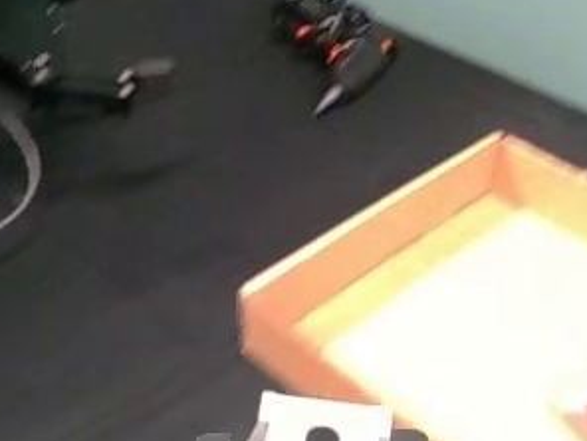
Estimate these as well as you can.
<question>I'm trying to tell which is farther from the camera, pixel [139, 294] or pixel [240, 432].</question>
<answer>pixel [139, 294]</answer>
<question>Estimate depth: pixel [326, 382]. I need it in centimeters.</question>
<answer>33.6</answer>
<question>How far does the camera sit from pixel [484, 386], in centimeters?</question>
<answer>36.8</answer>
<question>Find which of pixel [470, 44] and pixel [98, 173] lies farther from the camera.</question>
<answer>pixel [470, 44]</answer>
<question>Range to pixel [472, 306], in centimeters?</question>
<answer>40.7</answer>
